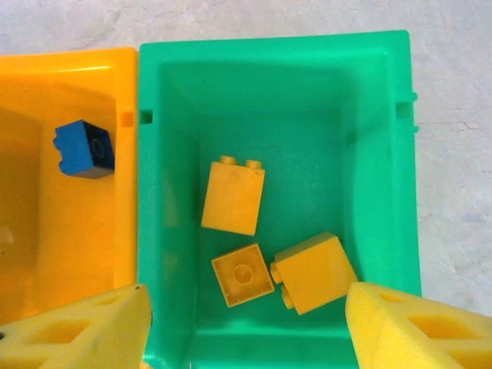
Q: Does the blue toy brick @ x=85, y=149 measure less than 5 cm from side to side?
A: Yes.
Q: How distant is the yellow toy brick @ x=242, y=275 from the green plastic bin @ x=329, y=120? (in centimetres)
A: 11.8
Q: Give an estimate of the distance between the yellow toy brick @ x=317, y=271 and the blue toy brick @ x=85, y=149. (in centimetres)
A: 15.7
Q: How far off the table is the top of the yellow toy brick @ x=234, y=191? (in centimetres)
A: 3.9
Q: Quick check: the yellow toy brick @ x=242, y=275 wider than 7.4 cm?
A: No.
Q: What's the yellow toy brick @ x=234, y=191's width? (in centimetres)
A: 3.1
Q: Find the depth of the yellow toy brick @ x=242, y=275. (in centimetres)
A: 19.4
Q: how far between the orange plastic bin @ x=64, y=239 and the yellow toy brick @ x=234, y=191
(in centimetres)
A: 13.6
